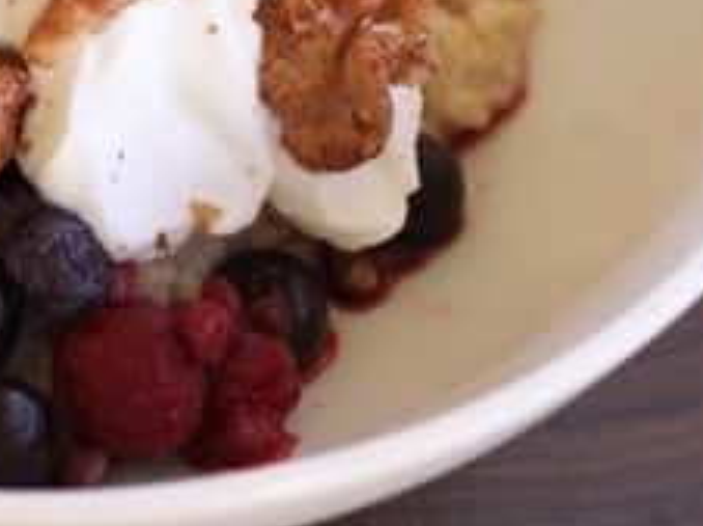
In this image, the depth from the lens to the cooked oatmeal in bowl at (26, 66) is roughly 31.7cm.
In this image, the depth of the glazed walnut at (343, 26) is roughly 32.1cm.
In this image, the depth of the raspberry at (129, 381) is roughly 30.4cm.
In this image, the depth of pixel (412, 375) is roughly 31.8cm.
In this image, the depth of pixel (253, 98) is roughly 32.1cm.
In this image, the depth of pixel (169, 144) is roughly 31.8cm.
